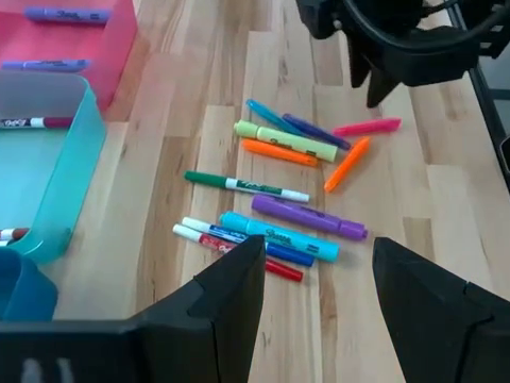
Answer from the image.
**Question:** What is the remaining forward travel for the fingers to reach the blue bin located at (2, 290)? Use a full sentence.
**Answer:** The forward distance from the fingertips along the gripper's axis to the blue bin located at (2, 290) is 16.3 centimeters.

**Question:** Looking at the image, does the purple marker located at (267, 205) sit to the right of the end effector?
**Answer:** no

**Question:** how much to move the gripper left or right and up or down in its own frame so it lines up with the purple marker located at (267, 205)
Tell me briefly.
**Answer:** Move 3.8 centimeters left and 7.6 centimeters down.

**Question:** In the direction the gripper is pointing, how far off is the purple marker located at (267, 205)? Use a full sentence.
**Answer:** For the fingertips to be even with the purple marker located at (267, 205), the arm must advance 23.1 centimeters.

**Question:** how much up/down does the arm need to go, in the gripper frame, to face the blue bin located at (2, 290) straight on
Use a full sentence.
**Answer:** The gripper's vertical error to the blue bin located at (2, 290), expressed in its own frame, is 13.2 centimeters down.

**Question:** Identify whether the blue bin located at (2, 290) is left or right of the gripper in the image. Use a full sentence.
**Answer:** The side of the gripper that the blue bin located at (2, 290) is on is the left.

